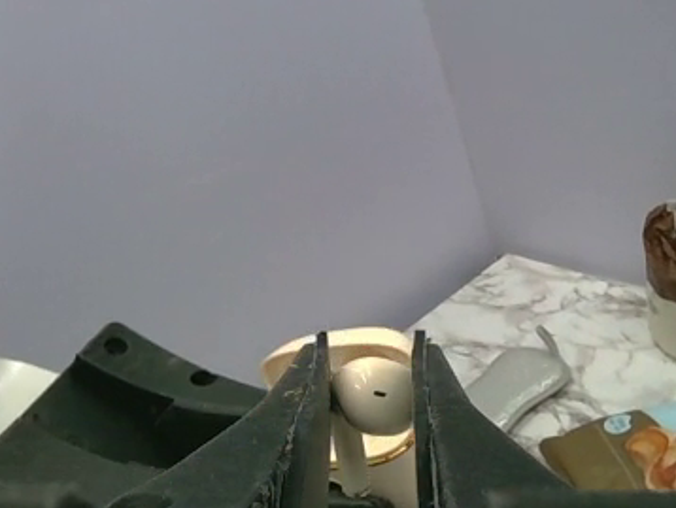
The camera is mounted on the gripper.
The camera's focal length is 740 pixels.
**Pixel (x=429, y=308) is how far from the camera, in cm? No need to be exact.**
104 cm

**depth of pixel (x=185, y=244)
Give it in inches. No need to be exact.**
32 in

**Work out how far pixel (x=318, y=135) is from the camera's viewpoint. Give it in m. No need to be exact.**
0.89 m

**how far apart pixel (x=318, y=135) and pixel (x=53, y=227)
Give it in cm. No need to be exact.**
31 cm

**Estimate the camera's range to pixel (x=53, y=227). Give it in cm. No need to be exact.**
74 cm

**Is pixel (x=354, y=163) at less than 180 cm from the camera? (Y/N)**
Y

